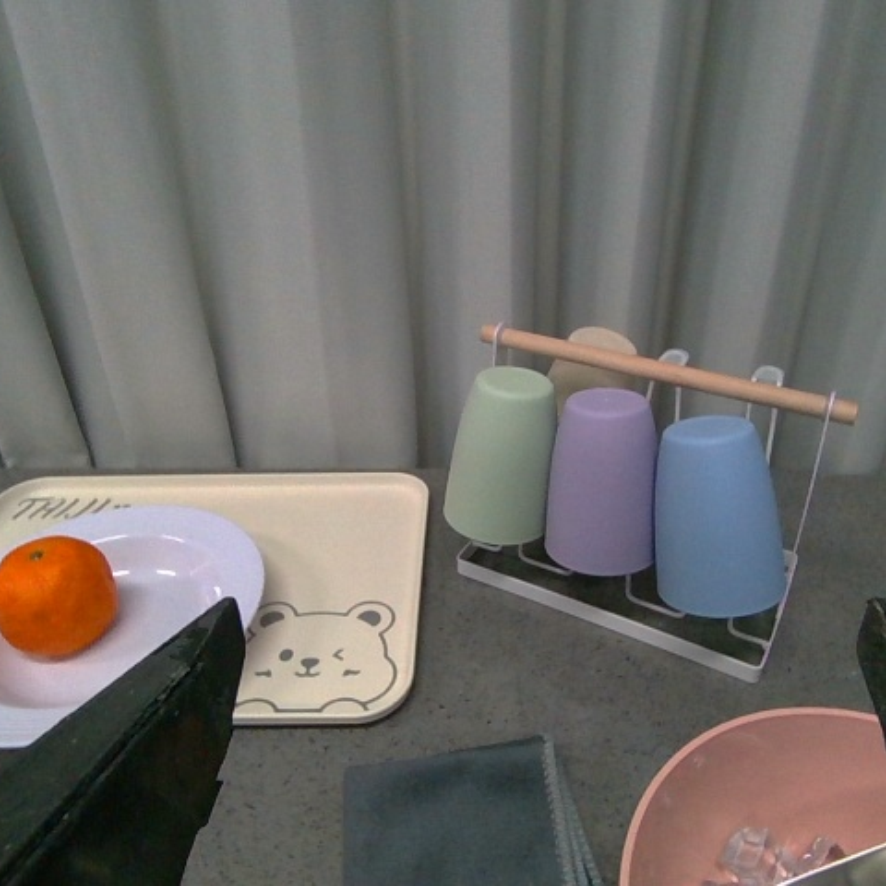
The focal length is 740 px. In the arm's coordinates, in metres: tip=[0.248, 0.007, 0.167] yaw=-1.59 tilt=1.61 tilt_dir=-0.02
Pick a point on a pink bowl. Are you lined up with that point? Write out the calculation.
Pink bowl: pixel (770, 794)
Going straight down, the gripper lands: below the image
Gap right in the image ≈ 0.123 m
Gap up in the image ≈ 0.149 m
Image right, in the arm's axes = (cos(yaw), sin(yaw)) = (cos(-1.59), sin(-1.59)) = (-0.019, -1.000)
Image up, in the arm's axes = (-sin(yaw), cos(yaw)) = (1.000, -0.019)
Move = gap right × image right + gap up × image up = 0.123 × (-0.019, -1.000) + 0.149 × (1.000, -0.019) = (0.147, -0.126) m
Target = tip + move = (0.248, 0.007) + (0.147, -0.126) = (0.395, -0.119) m
Distance to move = √(0.147² + (-0.126)²) = 0.194 m
Lined up (within 0.02 m)? 0.194 ≥ 0.02, so no
